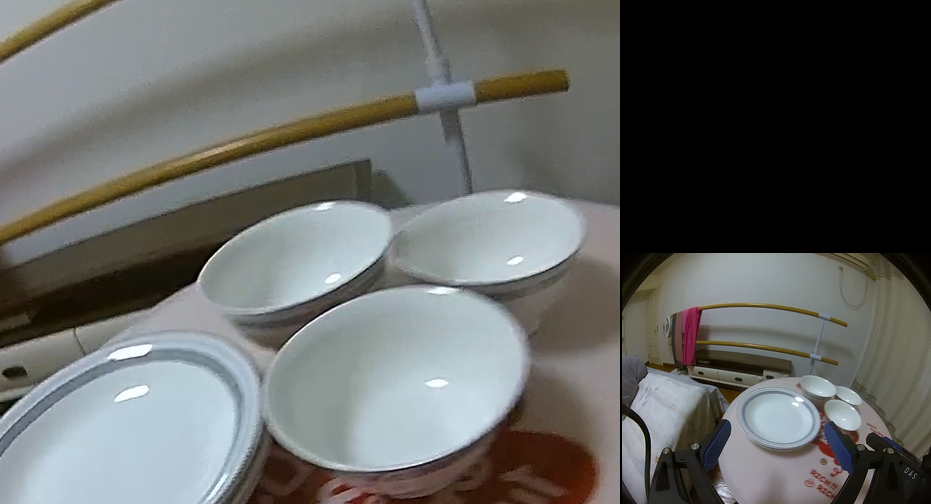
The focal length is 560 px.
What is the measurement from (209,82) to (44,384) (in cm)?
125.7

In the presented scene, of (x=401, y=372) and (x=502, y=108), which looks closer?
(x=401, y=372)

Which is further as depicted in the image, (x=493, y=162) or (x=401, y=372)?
(x=493, y=162)

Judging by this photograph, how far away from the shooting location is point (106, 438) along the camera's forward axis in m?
0.320

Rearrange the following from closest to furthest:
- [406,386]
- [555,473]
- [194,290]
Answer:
[555,473] → [406,386] → [194,290]

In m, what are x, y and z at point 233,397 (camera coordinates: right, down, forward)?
(-0.041, 0.079, 0.293)

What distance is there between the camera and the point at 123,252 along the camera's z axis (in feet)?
4.937

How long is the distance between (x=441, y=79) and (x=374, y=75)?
28.9cm

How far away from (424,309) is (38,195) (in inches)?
65.63

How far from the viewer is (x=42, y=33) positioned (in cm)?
117.4

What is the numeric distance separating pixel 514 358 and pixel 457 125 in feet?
3.573

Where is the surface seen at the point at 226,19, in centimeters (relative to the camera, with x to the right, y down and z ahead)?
(-20.2, -63.1, 139.3)

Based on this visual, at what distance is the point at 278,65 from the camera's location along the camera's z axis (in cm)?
143.9

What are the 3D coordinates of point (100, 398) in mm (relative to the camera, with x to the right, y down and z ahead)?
(-139, 95, 344)

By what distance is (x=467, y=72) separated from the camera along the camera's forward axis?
1.407 m

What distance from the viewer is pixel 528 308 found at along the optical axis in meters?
0.286

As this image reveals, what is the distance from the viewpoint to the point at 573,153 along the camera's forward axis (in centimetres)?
147.7

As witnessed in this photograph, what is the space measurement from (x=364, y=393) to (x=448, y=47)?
1.313 meters

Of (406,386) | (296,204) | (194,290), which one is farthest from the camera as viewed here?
(296,204)

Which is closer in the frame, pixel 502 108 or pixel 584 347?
pixel 584 347

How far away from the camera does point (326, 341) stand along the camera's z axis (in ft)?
0.910

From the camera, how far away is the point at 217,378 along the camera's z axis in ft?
1.028

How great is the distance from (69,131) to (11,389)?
0.863 metres
